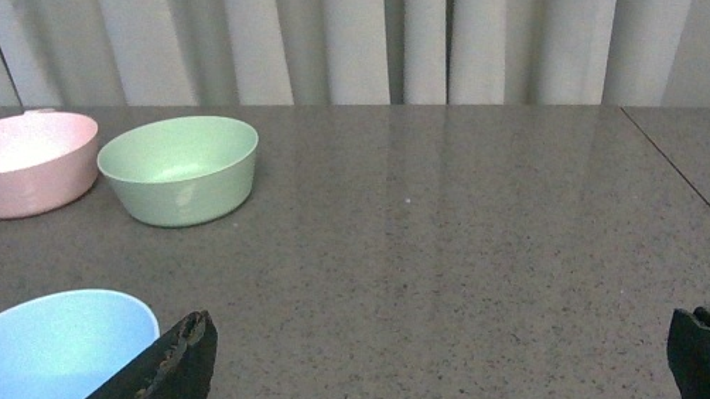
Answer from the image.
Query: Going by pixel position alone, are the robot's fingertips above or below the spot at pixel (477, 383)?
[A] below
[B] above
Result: B
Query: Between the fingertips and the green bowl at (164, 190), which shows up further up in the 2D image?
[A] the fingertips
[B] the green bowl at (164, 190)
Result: B
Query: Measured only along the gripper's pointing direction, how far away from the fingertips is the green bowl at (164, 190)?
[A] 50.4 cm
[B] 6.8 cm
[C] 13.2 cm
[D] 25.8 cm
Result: D
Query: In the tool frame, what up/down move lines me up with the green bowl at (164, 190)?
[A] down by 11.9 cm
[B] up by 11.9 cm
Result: A
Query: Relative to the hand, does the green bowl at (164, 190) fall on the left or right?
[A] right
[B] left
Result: B
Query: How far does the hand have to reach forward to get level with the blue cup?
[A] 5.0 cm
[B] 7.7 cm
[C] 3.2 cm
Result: B
